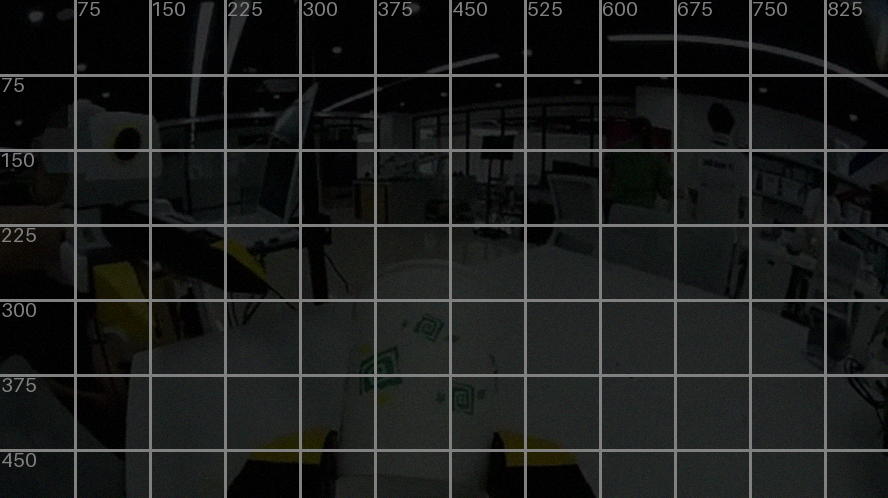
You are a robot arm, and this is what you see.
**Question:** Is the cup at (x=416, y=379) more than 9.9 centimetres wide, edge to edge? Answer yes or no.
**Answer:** no

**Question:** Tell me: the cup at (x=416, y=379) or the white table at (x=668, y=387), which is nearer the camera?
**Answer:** the cup

